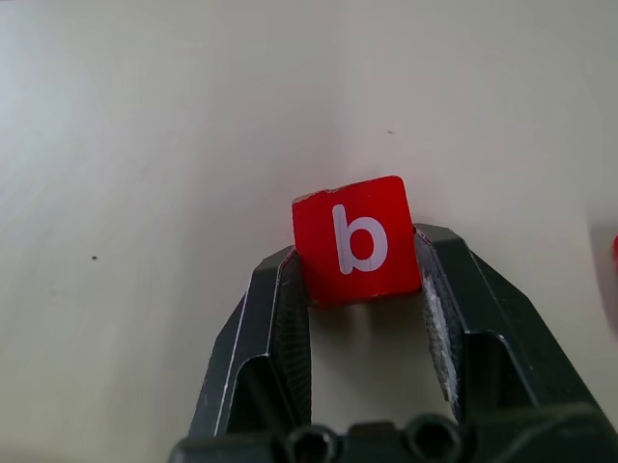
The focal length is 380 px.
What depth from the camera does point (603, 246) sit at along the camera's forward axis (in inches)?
4.01

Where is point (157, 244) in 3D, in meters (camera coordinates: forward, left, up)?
(0.125, 0.048, -0.004)

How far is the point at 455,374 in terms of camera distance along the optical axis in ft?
0.227

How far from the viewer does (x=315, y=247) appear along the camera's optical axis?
4.10 inches

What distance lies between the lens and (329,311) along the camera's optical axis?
0.350ft

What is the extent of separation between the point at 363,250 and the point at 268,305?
33 millimetres

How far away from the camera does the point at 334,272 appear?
0.100 meters

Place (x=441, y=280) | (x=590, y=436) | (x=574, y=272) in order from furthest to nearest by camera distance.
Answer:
(x=574, y=272) → (x=441, y=280) → (x=590, y=436)

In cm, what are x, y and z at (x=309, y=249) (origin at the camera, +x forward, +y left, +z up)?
(10.5, -0.1, -0.5)

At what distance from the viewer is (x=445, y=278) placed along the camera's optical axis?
7.2cm

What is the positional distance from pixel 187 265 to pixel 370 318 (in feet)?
0.191

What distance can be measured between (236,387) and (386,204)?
59 mm

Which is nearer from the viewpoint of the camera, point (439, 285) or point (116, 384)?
point (439, 285)

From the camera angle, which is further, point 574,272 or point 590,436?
point 574,272

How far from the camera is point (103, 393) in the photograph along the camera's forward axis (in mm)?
111

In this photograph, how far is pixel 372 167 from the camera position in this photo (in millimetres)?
122

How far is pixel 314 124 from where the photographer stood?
130mm

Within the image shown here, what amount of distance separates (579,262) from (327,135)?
0.082 m

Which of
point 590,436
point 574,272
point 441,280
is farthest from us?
point 574,272

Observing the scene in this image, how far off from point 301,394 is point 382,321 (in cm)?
3.8

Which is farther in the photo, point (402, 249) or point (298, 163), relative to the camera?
point (298, 163)

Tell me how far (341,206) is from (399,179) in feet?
0.055

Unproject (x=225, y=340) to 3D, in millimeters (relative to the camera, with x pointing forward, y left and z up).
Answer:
(70, 14, -20)
